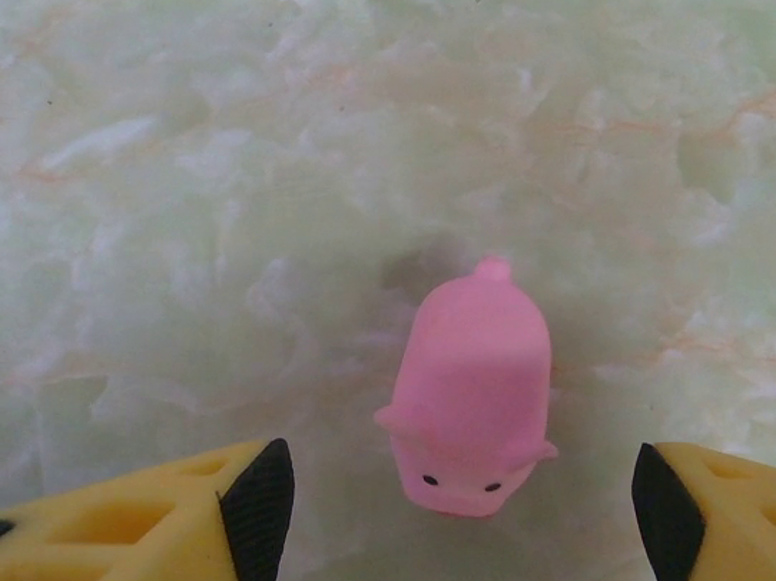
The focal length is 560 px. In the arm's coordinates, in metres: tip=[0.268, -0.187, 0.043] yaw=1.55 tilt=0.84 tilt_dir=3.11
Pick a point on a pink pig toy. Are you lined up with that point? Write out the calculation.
Pink pig toy: pixel (466, 415)
Spot straight below the gripper: (464, 435)
Gap right in the picture ≈ 0.000 m
Gap up in the picture ≈ 0.003 m
Picture right, in the arm's axes = (cos(yaw), sin(yaw)) = (cos(1.55), sin(1.55)) = (0.021, 1.000)
Picture up, in the arm's axes = (-sin(yaw), cos(yaw)) = (-1.000, 0.021)
Move = gap right × picture right + gap up × picture up = 0.000 × (0.021, 1.000) + 0.003 × (-1.000, 0.021) = (-0.003, 0.000) m
Target = tip + move = (0.268, -0.187) + (-0.003, 0.000) = (0.265, -0.187) m
Distance to move = √((-0.003)² + 0.000²) = 0.003 m
Lined up (within 0.02 m)? 0.003 < 0.02, so yes
